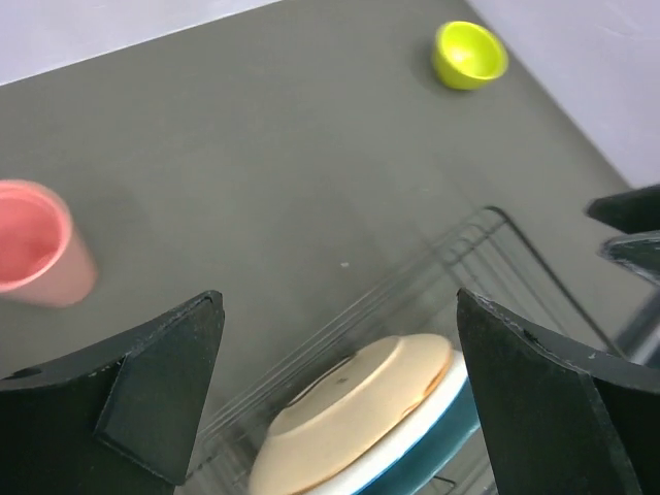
Which is closest to the pincers, the white plate located at (408, 432) or the lighter orange-pink cup?
1) the white plate
2) the lighter orange-pink cup
Answer: 1
